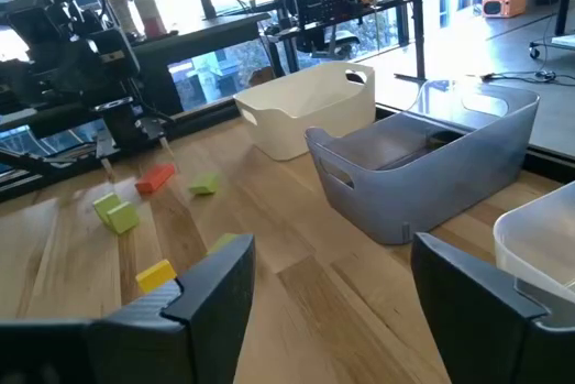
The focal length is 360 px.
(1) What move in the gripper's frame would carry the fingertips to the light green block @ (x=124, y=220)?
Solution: Left by 230mm, down by 135mm, forward by 296mm.
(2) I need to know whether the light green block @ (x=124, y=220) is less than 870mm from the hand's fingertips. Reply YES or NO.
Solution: YES.
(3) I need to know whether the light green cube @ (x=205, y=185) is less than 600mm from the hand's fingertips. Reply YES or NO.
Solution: YES.
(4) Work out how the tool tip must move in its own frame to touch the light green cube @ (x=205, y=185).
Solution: Left by 140mm, down by 105mm, forward by 339mm.
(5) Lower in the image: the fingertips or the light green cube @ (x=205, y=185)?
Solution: The fingertips.
